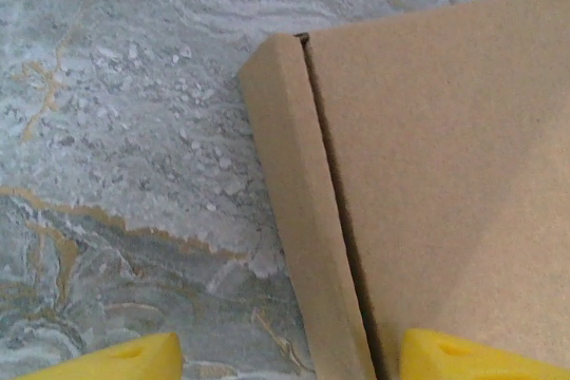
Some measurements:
Query: Side offset from my fingertips to the box @ (468, 134)? Roughly is fine.
Result: 41 mm right
Query: The box @ (468, 134): how far in front of the fingers, along the direction the hand points? Roughly is fine.
Result: 23 mm
